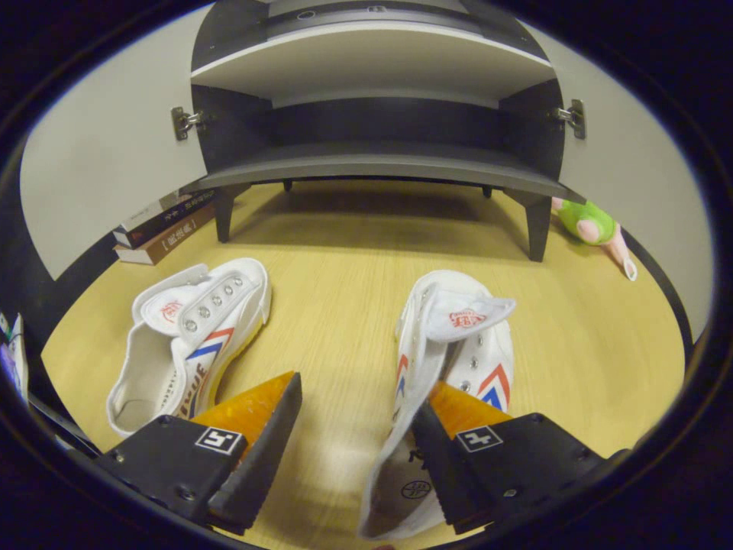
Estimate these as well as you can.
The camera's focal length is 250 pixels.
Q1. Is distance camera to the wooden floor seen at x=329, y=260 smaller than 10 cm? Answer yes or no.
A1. No.

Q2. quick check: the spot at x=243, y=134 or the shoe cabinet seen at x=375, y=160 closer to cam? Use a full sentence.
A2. In this photo, of the spot at x=243, y=134 and the shoe cabinet seen at x=375, y=160, the one closer to the camera is the shoe cabinet seen at x=375, y=160.

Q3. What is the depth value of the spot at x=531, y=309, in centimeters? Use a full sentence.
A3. Seen from the camera, the spot at x=531, y=309 lies at a depth of 22.2 cm.

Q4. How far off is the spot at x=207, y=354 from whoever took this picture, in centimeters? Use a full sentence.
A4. Measured from the camera, the spot at x=207, y=354 is 12.5 cm away.

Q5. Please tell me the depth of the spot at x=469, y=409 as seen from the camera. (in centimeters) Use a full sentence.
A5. Relative to the camera, the spot at x=469, y=409 sits at a depth of 9.2 cm.

